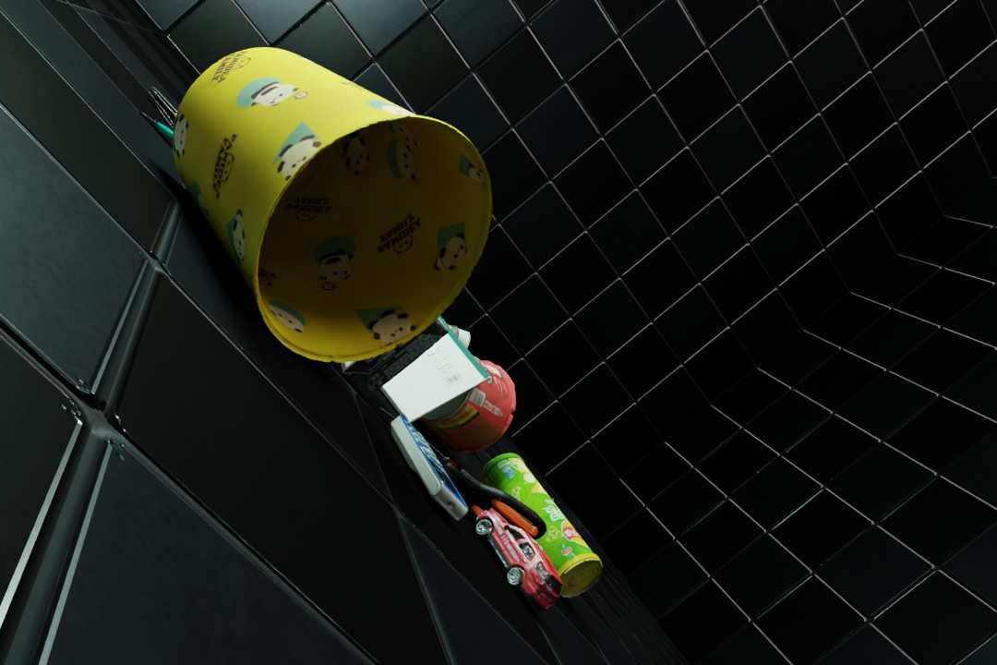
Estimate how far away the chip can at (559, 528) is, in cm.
117.4
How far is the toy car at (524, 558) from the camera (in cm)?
86.5
